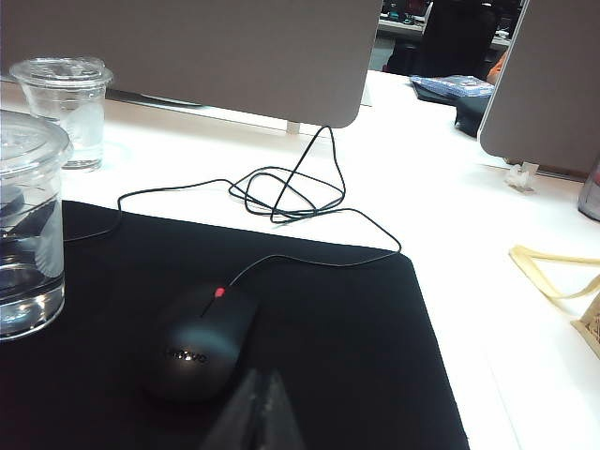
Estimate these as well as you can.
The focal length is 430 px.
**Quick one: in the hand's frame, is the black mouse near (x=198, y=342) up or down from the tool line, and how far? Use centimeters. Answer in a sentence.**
The gripper's vertical error to the black mouse near (x=198, y=342), expressed in its own frame, is 11.3 centimeters down.

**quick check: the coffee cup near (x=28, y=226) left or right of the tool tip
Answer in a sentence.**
With the gripper as reference, the coffee cup near (x=28, y=226) sits to the left.

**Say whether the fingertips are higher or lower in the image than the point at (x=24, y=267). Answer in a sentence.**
The fingertips are lower in the image.

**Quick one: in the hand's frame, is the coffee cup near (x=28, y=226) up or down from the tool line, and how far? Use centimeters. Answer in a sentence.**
In the gripper's own frame, the vertical correction needed to align with the coffee cup near (x=28, y=226) is 4.6 centimeters down.

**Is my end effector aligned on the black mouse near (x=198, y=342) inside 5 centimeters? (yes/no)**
no

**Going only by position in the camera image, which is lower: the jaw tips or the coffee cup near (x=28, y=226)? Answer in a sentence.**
The jaw tips are lower in the camera image.

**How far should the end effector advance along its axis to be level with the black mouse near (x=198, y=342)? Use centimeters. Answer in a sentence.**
The gripper's remaining advance to be level with the black mouse near (x=198, y=342) is 11.8 centimeters.

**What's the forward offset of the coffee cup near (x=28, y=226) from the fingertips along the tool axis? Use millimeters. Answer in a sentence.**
In the pointing direction, the distance still to close between the jaws and the coffee cup near (x=28, y=226) is 139 millimeters.

